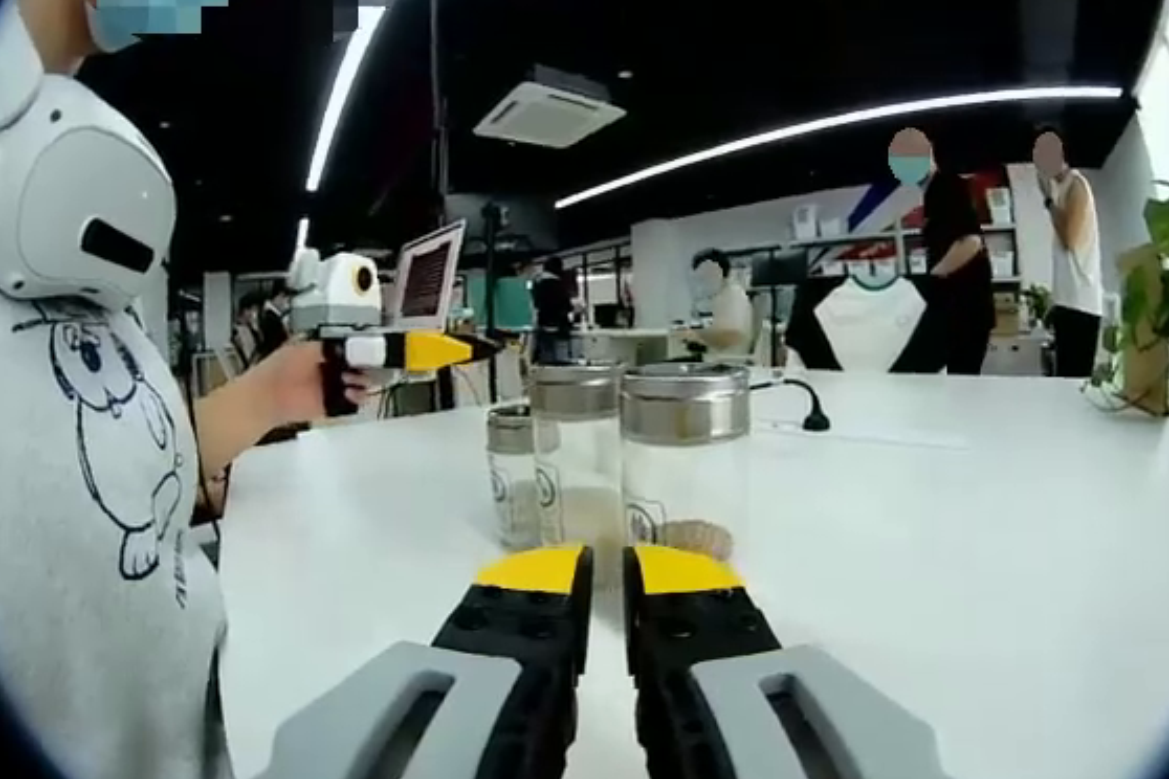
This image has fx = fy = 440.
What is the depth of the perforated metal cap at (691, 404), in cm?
17.7
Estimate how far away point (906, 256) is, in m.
4.034
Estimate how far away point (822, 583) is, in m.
0.196
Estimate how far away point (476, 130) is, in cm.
323.5
